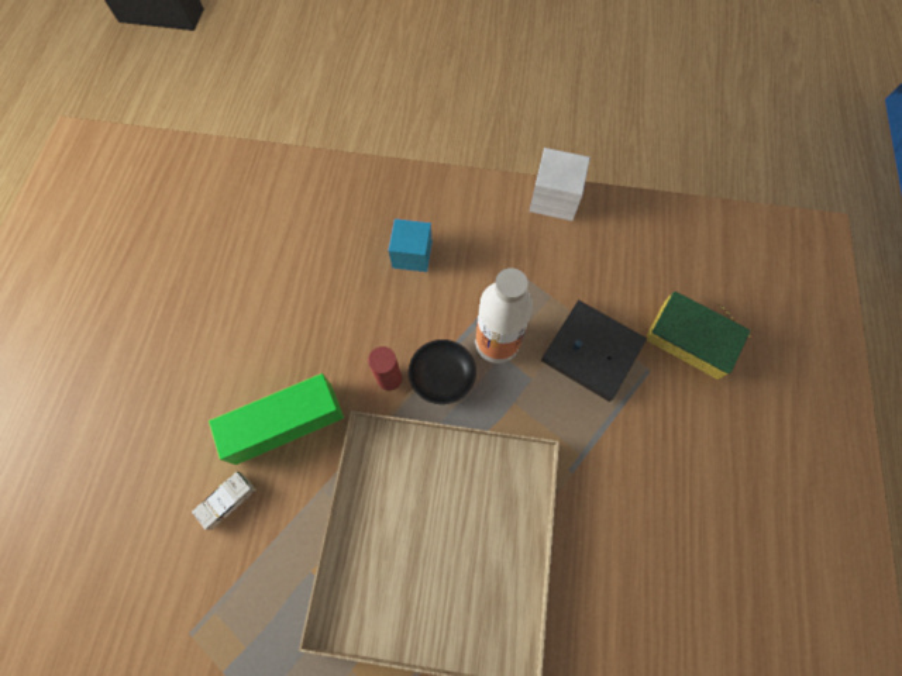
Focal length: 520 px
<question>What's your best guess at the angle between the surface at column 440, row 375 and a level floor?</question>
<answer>0 deg</answer>
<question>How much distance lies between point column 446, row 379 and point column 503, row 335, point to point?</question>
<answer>0.109 m</answer>
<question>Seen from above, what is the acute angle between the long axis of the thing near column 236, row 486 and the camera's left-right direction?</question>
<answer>44 deg</answer>
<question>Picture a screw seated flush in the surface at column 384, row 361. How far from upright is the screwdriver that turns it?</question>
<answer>1 deg</answer>
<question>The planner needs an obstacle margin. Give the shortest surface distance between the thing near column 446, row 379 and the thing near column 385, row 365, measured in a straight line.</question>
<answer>0.008 m</answer>
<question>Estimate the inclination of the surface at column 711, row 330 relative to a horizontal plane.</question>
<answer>0 deg</answer>
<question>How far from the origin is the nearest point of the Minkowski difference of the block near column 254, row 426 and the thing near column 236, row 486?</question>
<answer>0.011 m</answer>
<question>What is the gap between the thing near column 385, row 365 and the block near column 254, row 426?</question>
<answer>0.051 m</answer>
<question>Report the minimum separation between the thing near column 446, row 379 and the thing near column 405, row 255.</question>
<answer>0.099 m</answer>
